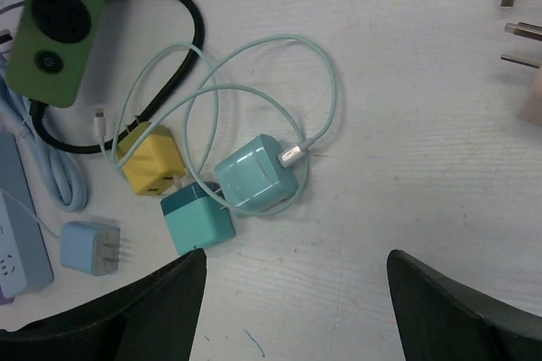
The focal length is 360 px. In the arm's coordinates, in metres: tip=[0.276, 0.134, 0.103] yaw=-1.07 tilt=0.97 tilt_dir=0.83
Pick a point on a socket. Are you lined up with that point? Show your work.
Socket: pixel (60, 18)
Going straight down, the gripper lands at: (358, 245)
Gap right in the picture ~ -0.214 m
Gap up in the picture ~ 0.170 m
Picture right, in the arm's axes = (cos(yaw), sin(yaw)) = (cos(-1.07), sin(-1.07)) = (0.480, -0.877)
Picture up, in the arm's axes = (-sin(yaw), cos(yaw)) = (0.877, 0.480)
Move = gap right * picture right + gap up * picture up = -0.214 * (0.480, -0.877) + 0.170 * (0.877, 0.480) = (0.046, 0.269) m
Target = tip + move = (0.276, 0.134) + (0.046, 0.269) = (0.322, 0.403) m
Length of the move = sqrt(0.046**2 + 0.269**2) = 0.273 m
Lined up (within 0.02 m)? 0.273 >= 0.02, so no
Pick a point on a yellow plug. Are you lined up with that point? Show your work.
Yellow plug: pixel (150, 170)
Going straight down, the gripper lands at: (358, 245)
Gap right in the picture ~ -0.151 m
Gap up in the picture ~ 0.054 m
Picture right, in the arm's axes = (cos(yaw), sin(yaw)) = (cos(-1.07), sin(-1.07)) = (0.480, -0.877)
Picture up, in the arm's axes = (-sin(yaw), cos(yaw)) = (0.877, 0.480)
Move = gap right * picture right + gap up * picture up = -0.151 * (0.480, -0.877) + 0.054 * (0.877, 0.480) = (-0.025, 0.158) m
Target = tip + move = (0.276, 0.134) + (-0.025, 0.158) = (0.251, 0.292) m
Length of the move = sqrt((-0.025)**2 + 0.158**2) = 0.160 m
Lined up (within 0.02 m)? 0.160 >= 0.02, so no
